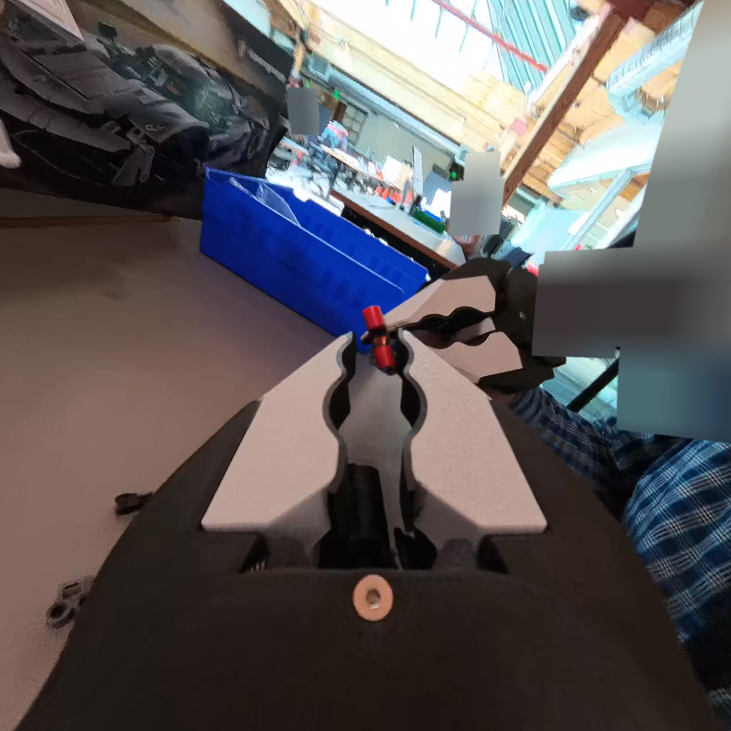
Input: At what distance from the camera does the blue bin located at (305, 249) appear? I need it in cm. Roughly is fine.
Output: Maybe 40 cm.
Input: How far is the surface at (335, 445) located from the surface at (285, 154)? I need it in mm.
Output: 3863 mm
